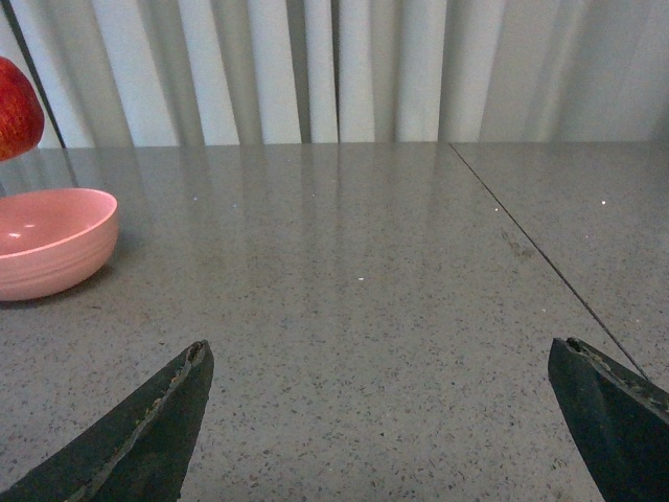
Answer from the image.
> sideways and vertical correction to aim the gripper at the apple seen at column 22, row 117?
25.6 centimeters to the left, 0.1 centimeters up
> Is the gripper more to the left than the bowl seen at column 38, row 261 is? Yes or no?
no
